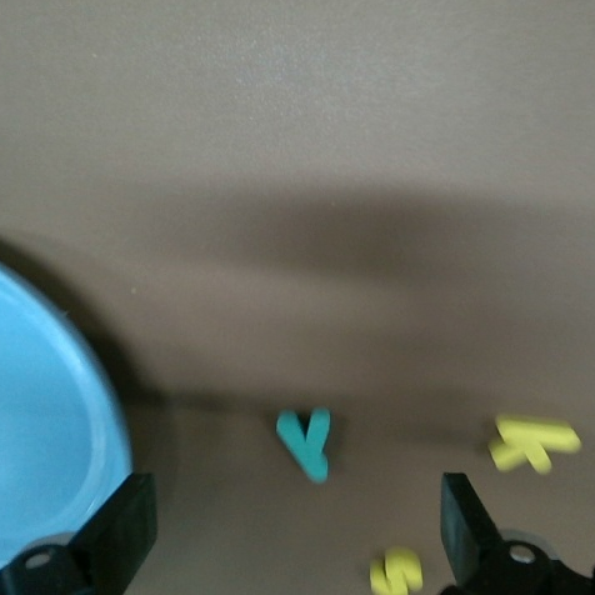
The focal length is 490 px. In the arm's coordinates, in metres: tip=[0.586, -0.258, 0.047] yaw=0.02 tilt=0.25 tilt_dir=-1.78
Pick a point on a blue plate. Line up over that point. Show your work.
Blue plate: pixel (28, 441)
Going straight down, the gripper lands at: (313, 400)
Offset right in the image: about -0.133 m
Offset up in the image: about -0.020 m
Image right, in the arm's axes = (cos(yaw), sin(yaw)) = (cos(0.02), sin(0.02)) = (1.000, 0.020)
Image up, in the arm's axes = (-sin(yaw), cos(yaw)) = (-0.020, 1.000)
Move = offset right * image right + offset up * image up = -0.133 * (1.000, 0.020) + (-0.020) * (-0.020, 1.000) = (-0.133, -0.023) m
New position = tip + move = (0.586, -0.258) + (-0.133, -0.023) = (0.453, -0.281) m
Distance to move = sqrt((-0.133)^2 + (-0.023)^2) = 0.135 m
Lined up before the move (within 0.02 m)? 0.135 >= 0.02, so no
